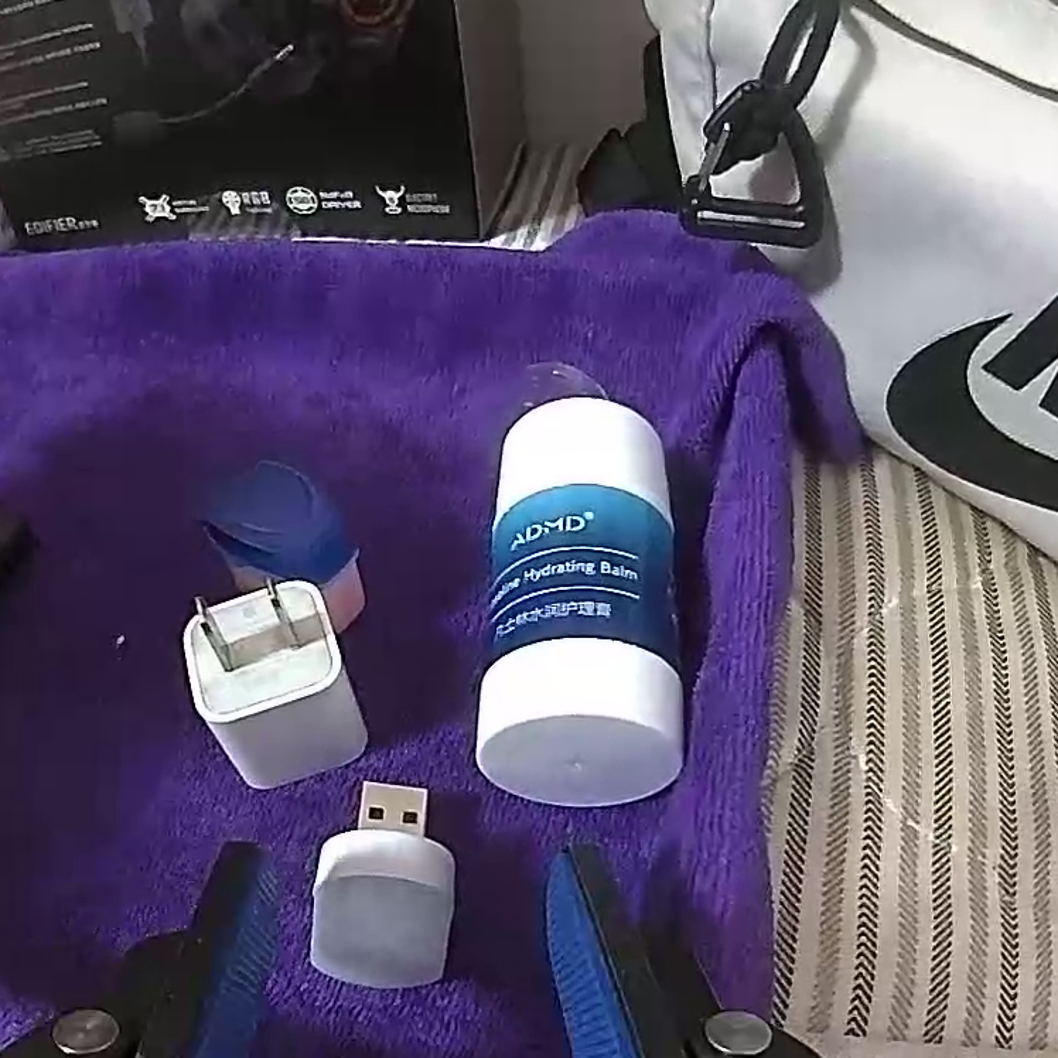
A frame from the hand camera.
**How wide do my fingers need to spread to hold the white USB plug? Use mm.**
23 millimetres

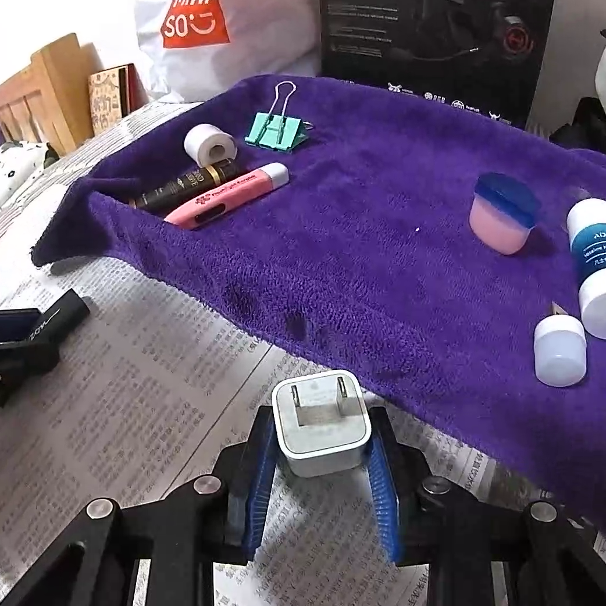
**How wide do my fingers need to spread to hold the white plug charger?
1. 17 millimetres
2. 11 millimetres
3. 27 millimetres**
3

